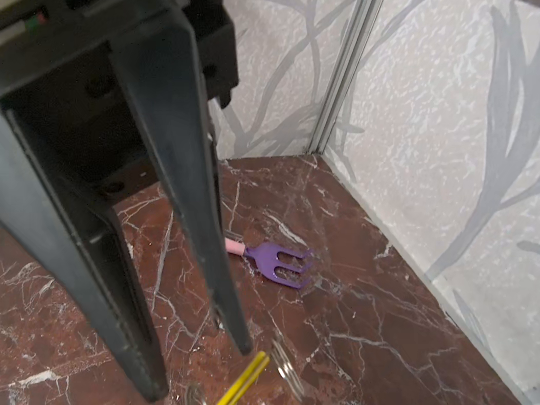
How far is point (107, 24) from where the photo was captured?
8.6cm

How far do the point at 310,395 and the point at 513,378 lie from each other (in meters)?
0.323

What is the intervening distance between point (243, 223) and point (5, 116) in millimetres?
547

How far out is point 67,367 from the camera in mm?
354

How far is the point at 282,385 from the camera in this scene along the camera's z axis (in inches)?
16.43

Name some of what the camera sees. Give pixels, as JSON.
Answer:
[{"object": "thin grey hoop keyring", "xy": [288, 369]}]

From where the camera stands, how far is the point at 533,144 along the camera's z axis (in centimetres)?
53.3

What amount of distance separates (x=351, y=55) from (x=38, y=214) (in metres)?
0.793

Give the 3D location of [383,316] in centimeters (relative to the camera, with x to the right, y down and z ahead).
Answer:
(16.7, 16.6, 54.6)

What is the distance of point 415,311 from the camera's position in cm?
57.2

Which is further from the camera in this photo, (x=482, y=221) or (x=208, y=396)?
(x=482, y=221)

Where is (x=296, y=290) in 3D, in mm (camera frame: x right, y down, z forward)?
(38, 130, 539)

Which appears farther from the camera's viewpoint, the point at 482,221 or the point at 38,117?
the point at 482,221

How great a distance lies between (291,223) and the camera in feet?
2.147

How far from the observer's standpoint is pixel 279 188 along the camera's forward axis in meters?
0.726

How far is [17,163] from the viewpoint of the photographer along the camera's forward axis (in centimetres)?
7.5

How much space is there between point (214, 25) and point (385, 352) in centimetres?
48.9

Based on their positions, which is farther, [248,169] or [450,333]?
[248,169]
